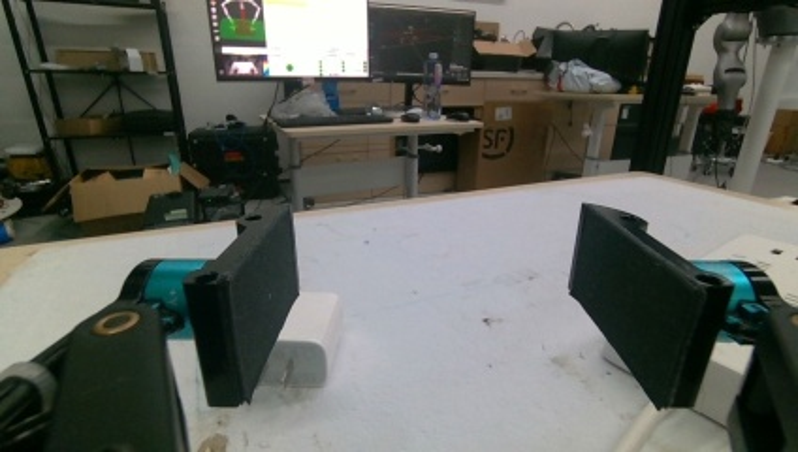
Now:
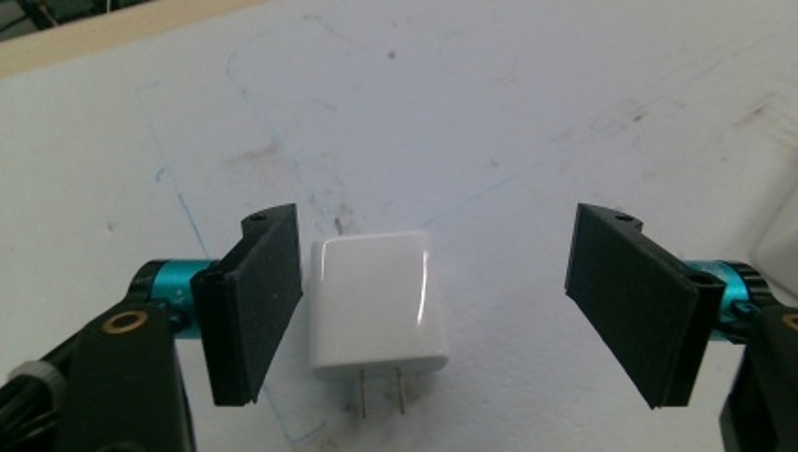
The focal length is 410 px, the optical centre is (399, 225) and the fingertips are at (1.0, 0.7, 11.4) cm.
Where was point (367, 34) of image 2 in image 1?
[355, 233]
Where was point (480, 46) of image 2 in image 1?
[429, 241]
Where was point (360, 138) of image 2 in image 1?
[327, 275]
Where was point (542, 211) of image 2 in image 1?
[441, 317]
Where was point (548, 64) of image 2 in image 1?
[473, 250]
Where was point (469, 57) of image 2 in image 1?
[419, 245]
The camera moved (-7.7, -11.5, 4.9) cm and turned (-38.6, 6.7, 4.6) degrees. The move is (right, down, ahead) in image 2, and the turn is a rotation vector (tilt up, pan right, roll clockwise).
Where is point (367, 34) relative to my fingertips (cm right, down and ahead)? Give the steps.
Same point in image 1: (355, 233)
Lens distortion: small
With the camera's turn undone = (355, 233) rotated by (38.6, -6.7, -4.6) degrees = (273, -86)
Disparity in y = -86 - 34 = -120 px
Pixels from centre = -86 - 225 = -311 px
Depth = (focal length × move down - pixels from centre × move ahead) / disparity = (410 × (-11.5) - (-311) × 4.9) / (-120) = (-4715 - (-1523.9)) / (-120) = -3191.1 / (-120) = 26.6 cm
Right of the camera = (x - centre x) × depth / focal length = (367 - 399) × 26.6 / 410 = -2.1 cm
Down from the camera = (y - centre y) × depth / focal length = (34 - 225) × 26.6 / 410 = -12.4 cm
Offset = (right, down, depth) - fingertips = (-2.1, -12.4, 26.6) - (1.0, 0.7, 11.4) = (-3.1, -13.1, 15.2) cm
Between the fingers? no
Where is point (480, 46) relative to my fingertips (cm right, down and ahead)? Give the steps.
Same point in image 1: (429, 241)
Lens distortion: small
With the camera's turn undone = (429, 241) rotated by (38.6, -6.7, -4.6) degrees = (368, -78)
Disparity in y = -78 - 46 = -124 px
Pixels from centre = -78 - 225 = -303 px
Depth = (focal length × move down - pixels from centre × move ahead) / disparity = (410 × (-11.5) - (-303) × 4.9) / (-124) = (-4715 - (-1484.7)) / (-124) = -3230.3 / (-124) = 26.1 cm
Right of the camera = (x - centre x) × depth / focal length = (480 - 399) × 26.1 / 410 = 5.2 cm
Down from the camera = (y - centre y) × depth / focal length = (46 - 225) × 26.1 / 410 = -11.4 cm
Offset = (right, down, depth) - fingertips = (5.2, -11.4, 26.1) - (1.0, 0.7, 11.4) = (4.2, -12.1, 14.7) cm
Between the fingers? no
